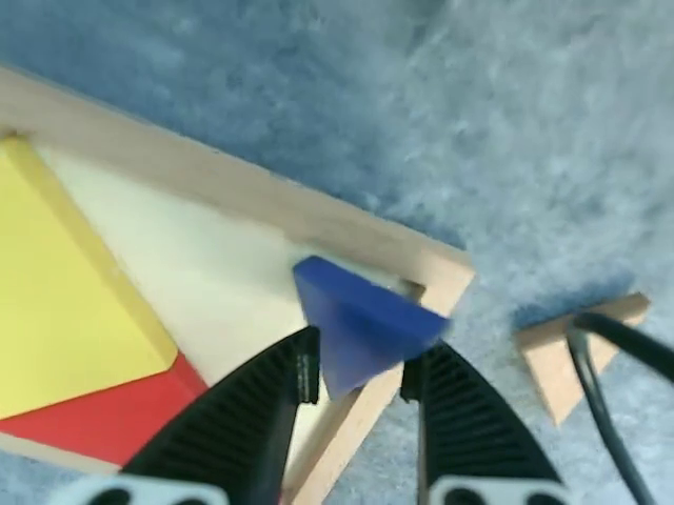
In this picture, how far from the camera is the surface at (570,108)? Report lengths in inches. Just the number.
4.2
The blue triangle located at (362,316) — depth? Report lengths in inches. Just the number.
4.1
Judging from the image, how far is the blue triangle located at (362,316) from the surface at (570,108)? Report lengths in inches. Just the number.
2.6
I'd like the distance from the camera to the surface at (500,411). Report lengths in inches. Just the number.
3.6
Has the surface at (143,459) got more than 1 inch of space between it and the camera?
yes
How far away does the surface at (102,57) sit from the point where this was shot? Report lengths in inches. Just the number.
4.1
How far away from the viewer does the surface at (302,287) sit? Report lengths in inches. Just the number.
4.7
